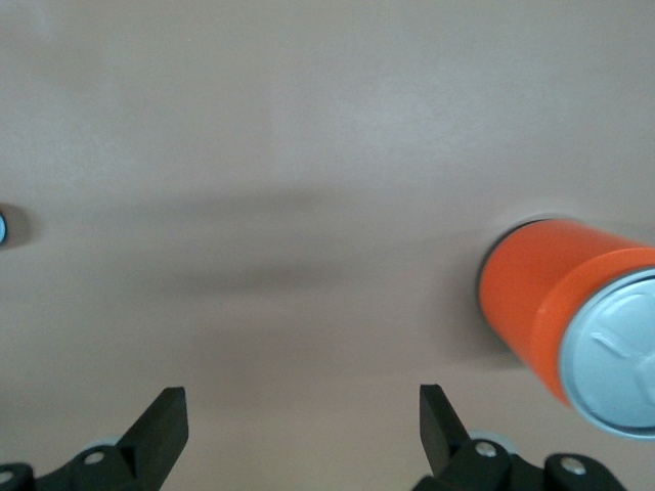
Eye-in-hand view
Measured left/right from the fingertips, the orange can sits 232 millimetres right.
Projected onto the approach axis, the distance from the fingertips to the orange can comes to 199 millimetres.
